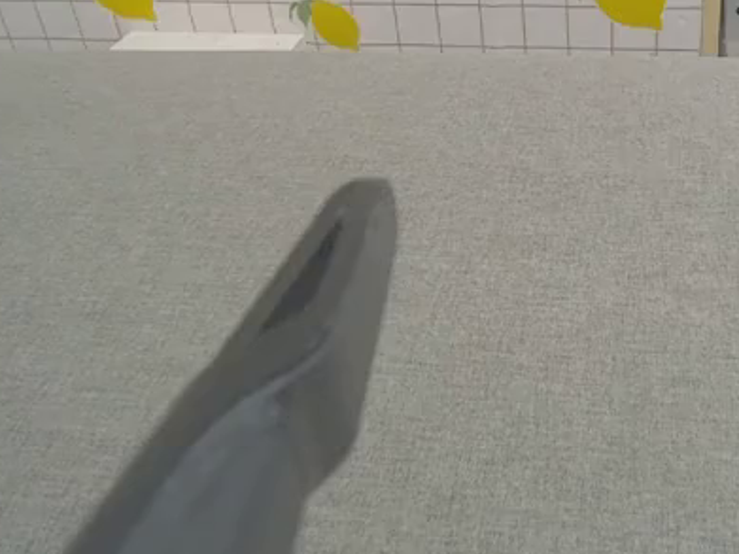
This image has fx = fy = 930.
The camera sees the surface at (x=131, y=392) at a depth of 325 mm.
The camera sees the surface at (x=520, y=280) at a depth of 332 mm.
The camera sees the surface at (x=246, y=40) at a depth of 1100 mm.
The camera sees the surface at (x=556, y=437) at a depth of 280 mm.
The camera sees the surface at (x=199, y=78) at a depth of 507 mm.
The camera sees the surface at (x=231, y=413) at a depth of 84 mm.
